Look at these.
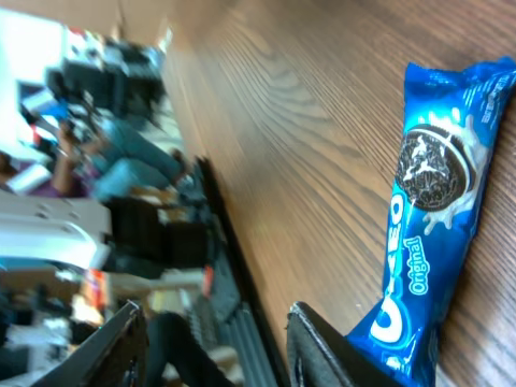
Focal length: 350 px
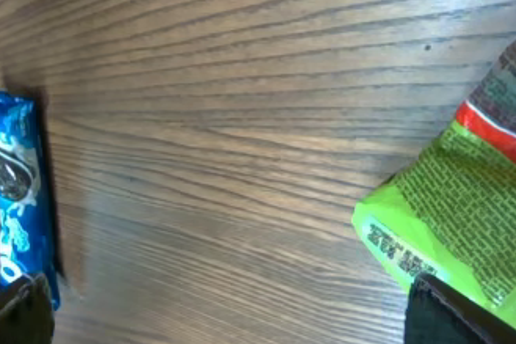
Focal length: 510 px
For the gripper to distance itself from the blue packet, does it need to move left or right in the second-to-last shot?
left
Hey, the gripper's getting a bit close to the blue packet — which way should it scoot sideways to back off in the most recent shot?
right
